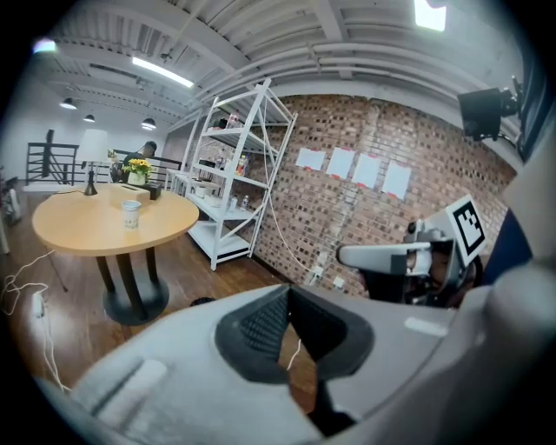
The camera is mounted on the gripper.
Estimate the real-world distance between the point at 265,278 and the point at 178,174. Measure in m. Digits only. 2.415
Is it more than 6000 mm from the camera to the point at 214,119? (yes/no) no
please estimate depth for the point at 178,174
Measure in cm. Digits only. 201.3
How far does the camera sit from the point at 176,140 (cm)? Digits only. 351.8
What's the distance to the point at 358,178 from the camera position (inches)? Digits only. 41.5
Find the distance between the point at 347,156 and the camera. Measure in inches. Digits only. 42.8
